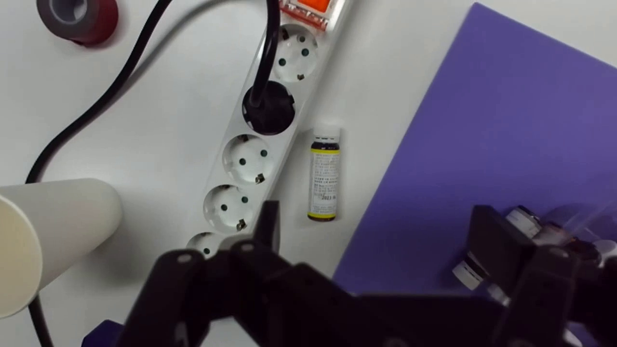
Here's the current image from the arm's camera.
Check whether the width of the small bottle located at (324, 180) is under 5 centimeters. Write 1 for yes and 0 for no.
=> 1
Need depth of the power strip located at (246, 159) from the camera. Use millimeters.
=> 289
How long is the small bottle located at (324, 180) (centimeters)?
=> 7.8
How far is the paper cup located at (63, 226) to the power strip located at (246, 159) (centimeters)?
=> 13.6
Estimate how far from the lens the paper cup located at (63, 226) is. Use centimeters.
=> 24.8
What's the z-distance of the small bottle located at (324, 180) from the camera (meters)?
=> 0.285
